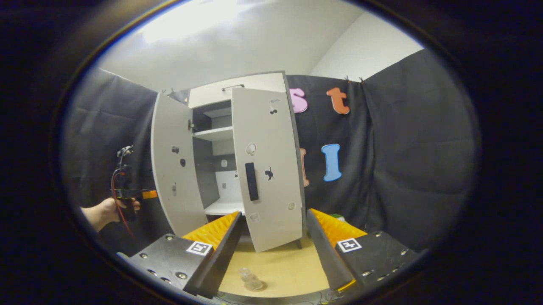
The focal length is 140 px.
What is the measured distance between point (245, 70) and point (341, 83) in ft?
6.49

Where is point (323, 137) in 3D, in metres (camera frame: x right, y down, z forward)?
(0.388, -0.153, 0.965)

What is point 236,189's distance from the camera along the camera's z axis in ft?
2.90

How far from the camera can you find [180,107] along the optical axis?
1.523 feet

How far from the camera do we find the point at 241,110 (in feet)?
1.52

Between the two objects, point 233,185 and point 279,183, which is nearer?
point 279,183

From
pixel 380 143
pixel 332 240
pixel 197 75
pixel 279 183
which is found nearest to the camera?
pixel 332 240

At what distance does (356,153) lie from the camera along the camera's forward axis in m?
0.96

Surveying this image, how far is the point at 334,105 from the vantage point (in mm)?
971

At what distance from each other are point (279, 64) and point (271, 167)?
2.58 metres

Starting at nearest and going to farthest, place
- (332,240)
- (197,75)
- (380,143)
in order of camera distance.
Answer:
(332,240)
(380,143)
(197,75)

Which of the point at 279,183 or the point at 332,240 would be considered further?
the point at 279,183

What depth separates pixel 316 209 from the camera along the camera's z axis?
974mm

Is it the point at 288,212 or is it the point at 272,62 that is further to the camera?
the point at 272,62

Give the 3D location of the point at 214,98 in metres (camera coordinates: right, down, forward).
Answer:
(-0.290, -0.325, 0.579)

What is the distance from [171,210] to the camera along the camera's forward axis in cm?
34.9

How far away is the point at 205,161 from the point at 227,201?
13.05 inches

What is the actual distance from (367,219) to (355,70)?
1.88 meters

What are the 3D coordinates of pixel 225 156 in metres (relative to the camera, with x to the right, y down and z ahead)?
(-0.313, 0.003, 0.874)

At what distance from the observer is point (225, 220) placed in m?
0.12

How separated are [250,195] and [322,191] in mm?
704

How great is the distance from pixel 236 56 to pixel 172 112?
2117 millimetres

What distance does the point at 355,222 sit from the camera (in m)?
0.95
